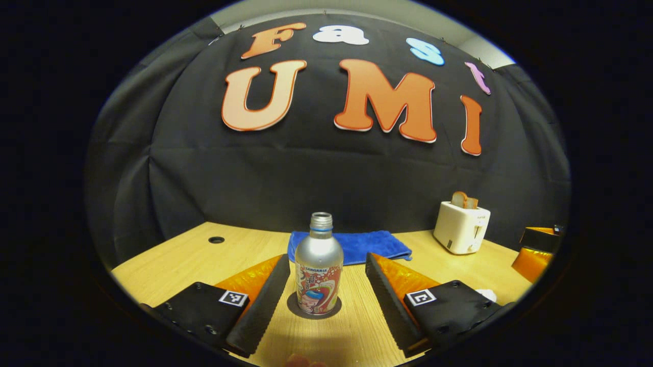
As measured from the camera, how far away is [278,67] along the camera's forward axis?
40.4 centimetres

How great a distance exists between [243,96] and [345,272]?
652 millimetres

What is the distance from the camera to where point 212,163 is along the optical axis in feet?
1.468

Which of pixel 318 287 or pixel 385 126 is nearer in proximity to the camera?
pixel 318 287

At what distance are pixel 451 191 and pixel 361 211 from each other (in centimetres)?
40.5

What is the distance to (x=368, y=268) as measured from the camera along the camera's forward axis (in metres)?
0.129

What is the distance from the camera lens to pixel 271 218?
50.8cm

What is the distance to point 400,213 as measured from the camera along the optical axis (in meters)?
0.540

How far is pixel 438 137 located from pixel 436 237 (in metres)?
0.431

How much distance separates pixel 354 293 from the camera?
23.7cm

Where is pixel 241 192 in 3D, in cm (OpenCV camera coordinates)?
(-27.4, 2.2, 48.0)

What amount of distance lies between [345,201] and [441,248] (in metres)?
0.390

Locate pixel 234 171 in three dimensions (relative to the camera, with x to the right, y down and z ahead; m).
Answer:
(-0.291, -0.056, 0.462)

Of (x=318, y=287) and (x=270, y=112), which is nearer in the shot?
(x=318, y=287)

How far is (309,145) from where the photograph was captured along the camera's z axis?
1.493 ft

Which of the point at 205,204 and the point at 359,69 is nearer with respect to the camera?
the point at 359,69

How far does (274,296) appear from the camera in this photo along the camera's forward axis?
0.285 feet

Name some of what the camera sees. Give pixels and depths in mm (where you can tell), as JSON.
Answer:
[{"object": "wooden table", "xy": [178, 260]}, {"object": "water bottle", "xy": [319, 272]}, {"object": "dark round coaster", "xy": [294, 306]}, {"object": "folded blue towel", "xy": [365, 244], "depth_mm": 437}, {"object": "white toaster", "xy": [461, 227], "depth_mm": 349}]
